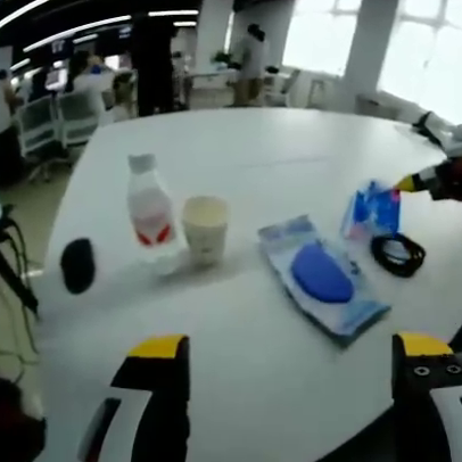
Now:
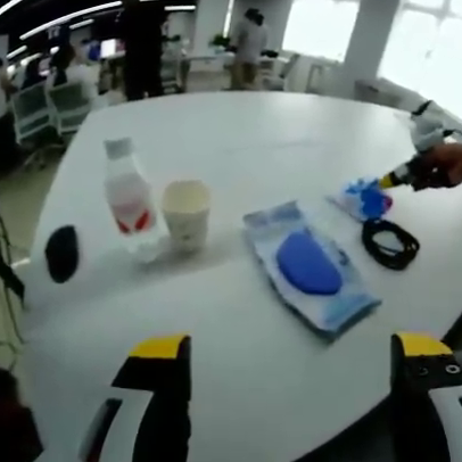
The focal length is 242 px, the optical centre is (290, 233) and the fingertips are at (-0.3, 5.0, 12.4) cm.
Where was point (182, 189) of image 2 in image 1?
[201, 203]
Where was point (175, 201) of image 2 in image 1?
[195, 215]
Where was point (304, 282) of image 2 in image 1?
[318, 291]
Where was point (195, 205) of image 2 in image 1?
[213, 219]
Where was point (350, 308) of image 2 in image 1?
[362, 315]
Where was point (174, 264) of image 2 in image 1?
[193, 276]
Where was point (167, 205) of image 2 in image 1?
[187, 219]
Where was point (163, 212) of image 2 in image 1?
[183, 225]
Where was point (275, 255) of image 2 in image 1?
[290, 266]
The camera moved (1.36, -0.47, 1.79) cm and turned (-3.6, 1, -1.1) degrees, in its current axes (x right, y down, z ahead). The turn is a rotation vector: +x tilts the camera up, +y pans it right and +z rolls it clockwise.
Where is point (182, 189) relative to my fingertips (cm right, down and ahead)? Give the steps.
In image 1: (201, 203)
Lens distortion: too large to triangulate
Estimated depth ≈ 29.3 cm
Right of the camera ≈ -14.3 cm
Down from the camera ≈ -5.7 cm
Offset = (right, down, depth) - fingertips = (-14.3, -5.7, 29.3) - (-0.3, 5.0, 12.4) = (-14.0, -10.7, 16.9) cm
Would the fingertips close on that exact spot? no
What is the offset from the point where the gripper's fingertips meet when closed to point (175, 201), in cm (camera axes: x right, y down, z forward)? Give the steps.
In image 1: (195, 215)
Lens distortion: too large to triangulate
Estimated depth ≈ 27.5 cm
Right of the camera ≈ -14.3 cm
Down from the camera ≈ -3.9 cm
Offset = (right, down, depth) - fingertips = (-14.3, -3.9, 27.5) - (-0.3, 5.0, 12.4) = (-14.0, -8.9, 15.1) cm
Would the fingertips close on that exact spot? no
